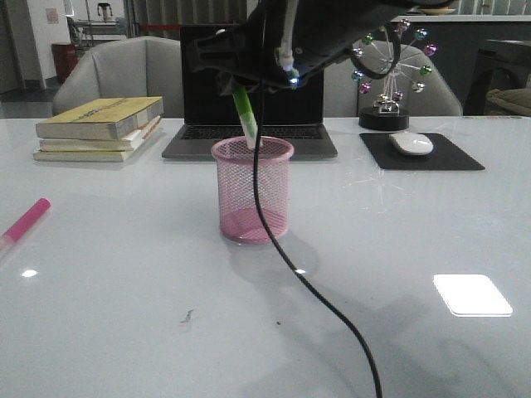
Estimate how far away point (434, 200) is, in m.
0.549
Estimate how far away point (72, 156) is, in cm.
69.7
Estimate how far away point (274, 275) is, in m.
0.399
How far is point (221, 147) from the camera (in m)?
0.467
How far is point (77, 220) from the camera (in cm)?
50.3
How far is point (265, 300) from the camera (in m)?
0.363
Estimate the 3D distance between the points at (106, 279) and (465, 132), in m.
0.760
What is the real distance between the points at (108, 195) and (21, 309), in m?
0.238
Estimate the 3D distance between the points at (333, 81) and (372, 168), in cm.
54.4
